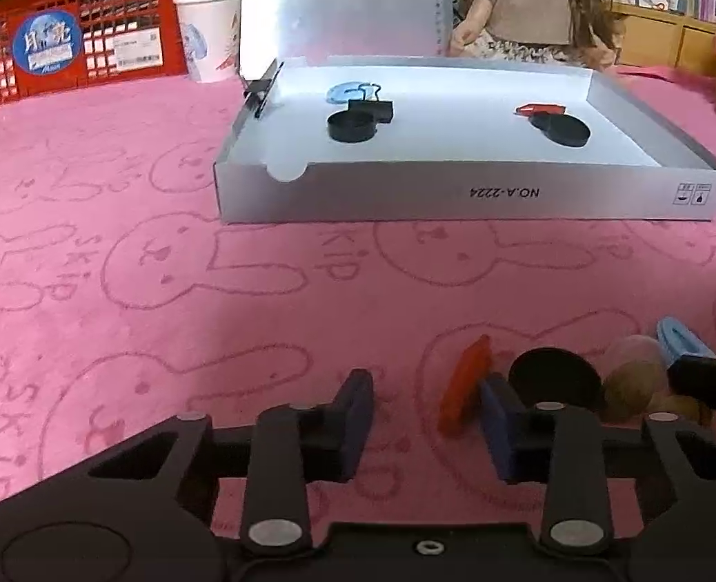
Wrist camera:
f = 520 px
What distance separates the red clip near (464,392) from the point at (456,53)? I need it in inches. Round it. 17 inches
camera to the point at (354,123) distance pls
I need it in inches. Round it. 13 inches
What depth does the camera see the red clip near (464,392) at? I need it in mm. 167 millimeters
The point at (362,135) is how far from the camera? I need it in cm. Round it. 34 centimeters
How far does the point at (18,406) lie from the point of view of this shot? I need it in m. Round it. 0.17 meters
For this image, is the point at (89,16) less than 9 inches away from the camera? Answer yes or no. no
